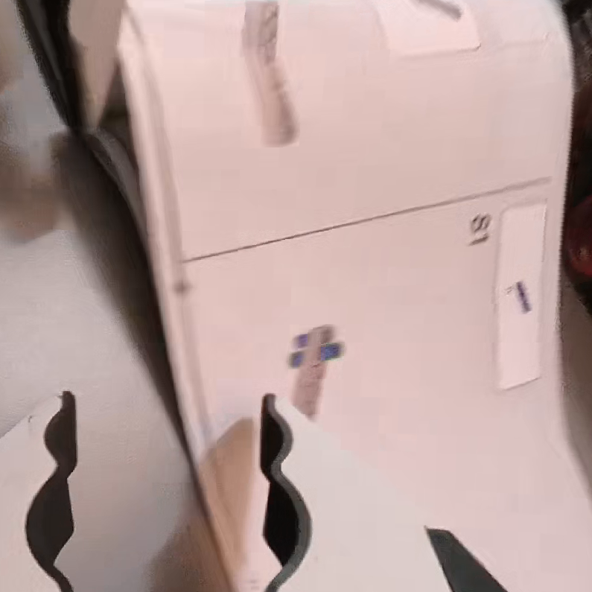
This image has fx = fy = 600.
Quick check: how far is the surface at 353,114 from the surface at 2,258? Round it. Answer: 10 cm
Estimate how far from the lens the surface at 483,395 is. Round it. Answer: 21 cm
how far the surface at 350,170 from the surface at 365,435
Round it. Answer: 7 cm
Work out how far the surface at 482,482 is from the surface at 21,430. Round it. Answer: 15 cm
